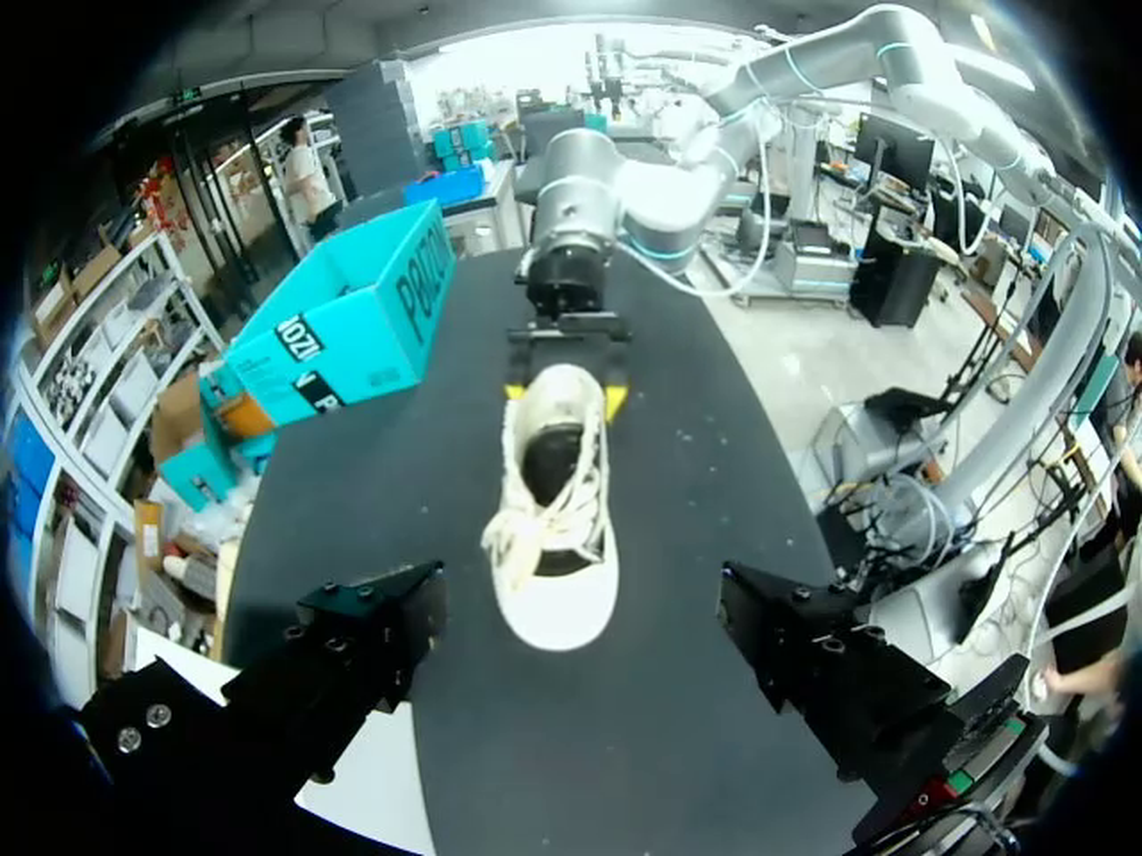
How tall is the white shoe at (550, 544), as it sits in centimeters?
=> Roughly 9.5 centimetres.
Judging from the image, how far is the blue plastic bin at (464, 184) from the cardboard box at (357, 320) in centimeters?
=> Roughly 118.8 centimetres.
